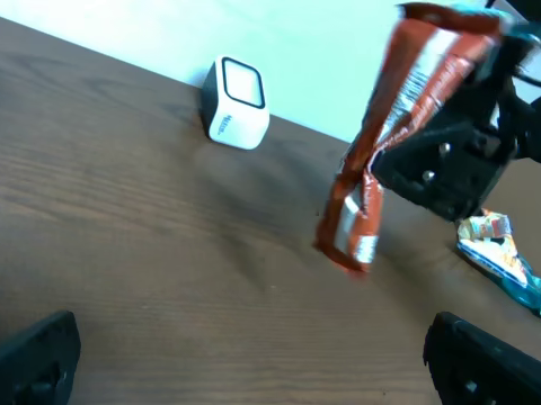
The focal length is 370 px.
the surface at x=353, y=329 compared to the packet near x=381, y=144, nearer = packet near x=381, y=144
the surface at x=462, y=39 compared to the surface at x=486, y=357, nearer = surface at x=486, y=357
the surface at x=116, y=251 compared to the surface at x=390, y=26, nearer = surface at x=116, y=251
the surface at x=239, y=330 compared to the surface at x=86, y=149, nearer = surface at x=239, y=330
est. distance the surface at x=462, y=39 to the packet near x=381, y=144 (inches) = 3.0
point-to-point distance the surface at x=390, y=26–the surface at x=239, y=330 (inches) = 23.2
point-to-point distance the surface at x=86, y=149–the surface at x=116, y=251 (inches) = 5.4
